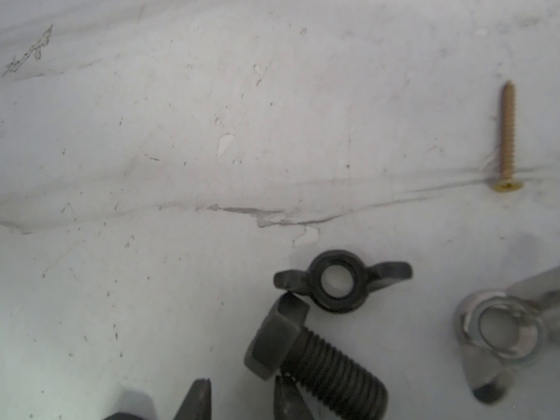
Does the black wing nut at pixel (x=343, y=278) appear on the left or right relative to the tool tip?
right

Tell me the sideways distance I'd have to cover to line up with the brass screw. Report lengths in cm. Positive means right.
+9.1

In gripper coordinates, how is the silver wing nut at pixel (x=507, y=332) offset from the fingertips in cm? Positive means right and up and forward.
[+7.9, +2.6, -0.2]

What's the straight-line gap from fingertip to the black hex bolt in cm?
2.9

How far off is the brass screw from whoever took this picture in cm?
9.4

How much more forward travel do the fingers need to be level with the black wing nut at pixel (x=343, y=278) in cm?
2.1

